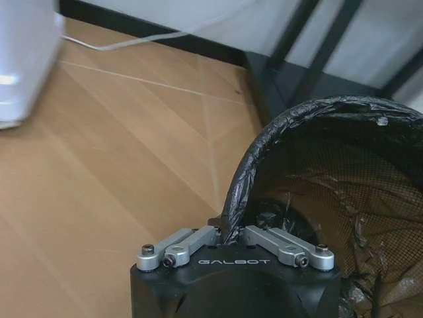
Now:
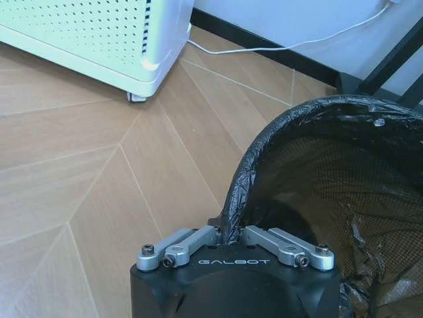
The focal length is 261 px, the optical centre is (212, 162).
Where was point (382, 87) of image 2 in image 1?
[285, 60]
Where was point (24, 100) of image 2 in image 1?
out of view
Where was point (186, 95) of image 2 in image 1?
[77, 105]
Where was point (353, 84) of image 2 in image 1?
[261, 62]
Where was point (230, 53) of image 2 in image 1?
[124, 47]
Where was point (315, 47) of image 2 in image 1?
[215, 28]
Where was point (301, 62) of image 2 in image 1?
[204, 46]
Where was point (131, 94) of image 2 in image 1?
out of view
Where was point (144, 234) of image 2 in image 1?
[53, 310]
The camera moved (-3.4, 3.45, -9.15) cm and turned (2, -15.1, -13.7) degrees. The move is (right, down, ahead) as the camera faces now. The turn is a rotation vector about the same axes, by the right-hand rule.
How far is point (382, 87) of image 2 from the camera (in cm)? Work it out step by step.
In image 1: (285, 60)
Lens distortion: small
Without the rotation = (285, 60) rotated by (-2, 15.1, 13.7) degrees = (390, 89)
Disparity in x = 390 − 382 = 8 px, too small to triangulate
Depth by eye ≈ 95.2 cm
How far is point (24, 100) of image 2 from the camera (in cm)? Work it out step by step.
In image 1: out of view, so can't triangulate
Depth by eye ≈ 56.9 cm
